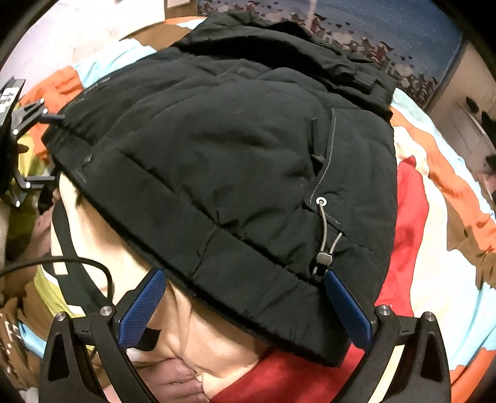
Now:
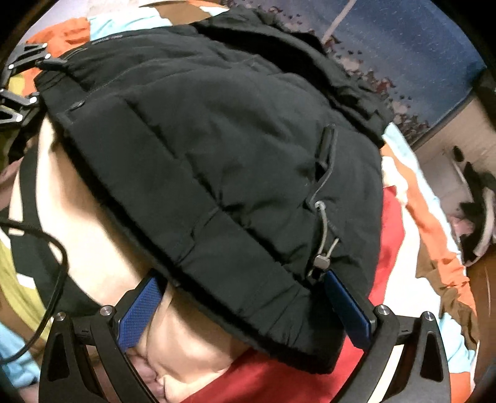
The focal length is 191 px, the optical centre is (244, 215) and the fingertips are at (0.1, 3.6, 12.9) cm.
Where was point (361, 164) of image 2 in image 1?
[366, 144]
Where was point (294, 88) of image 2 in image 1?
[280, 87]
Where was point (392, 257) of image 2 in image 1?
[417, 233]
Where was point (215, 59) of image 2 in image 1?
[200, 78]
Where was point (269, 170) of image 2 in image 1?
[260, 180]
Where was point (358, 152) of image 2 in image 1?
[361, 132]
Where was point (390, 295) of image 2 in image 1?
[418, 275]
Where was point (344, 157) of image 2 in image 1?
[343, 144]
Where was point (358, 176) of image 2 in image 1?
[363, 158]
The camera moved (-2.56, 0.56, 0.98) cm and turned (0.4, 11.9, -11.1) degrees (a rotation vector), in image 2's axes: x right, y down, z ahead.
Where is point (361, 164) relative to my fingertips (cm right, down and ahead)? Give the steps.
Match in image 1: (366, 144)
Lens distortion: too large to triangulate
Depth by eye ≈ 18.6 cm
Right of the camera ≈ 13.6 cm
Down from the camera ≈ -5.9 cm
Offset = (right, down, depth) - fingertips = (13.6, -5.9, 18.6) - (0.1, 3.6, 12.9) = (13.5, -9.5, 5.7) cm
Between the fingers? no
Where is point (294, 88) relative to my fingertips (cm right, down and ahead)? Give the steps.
Match in image 1: (280, 87)
Lens distortion: significant, but it mostly cancels in the depth
Corrected for the turn = (280, 87) rotated by (-0.4, -11.9, 11.1) degrees = (263, 98)
Shift in x = 263 - 294 = -31 px
Pixels from centre = 263 - 244 = 19 px
Depth = (focal length · move right - pixels from centre · move ahead) / shift = (191 · (-2.56) - 19 · 0.98) / (-31) = (-488.96 - 18.62) / (-31) = -507.58 / (-31) = 16.4 cm
Right of the camera ≈ 5.2 cm
Down from the camera ≈ -13.3 cm
Offset = (right, down, depth) - fingertips = (5.2, -13.3, 16.4) - (0.1, 3.6, 12.9) = (5.1, -16.9, 3.5) cm
Between the fingers? no
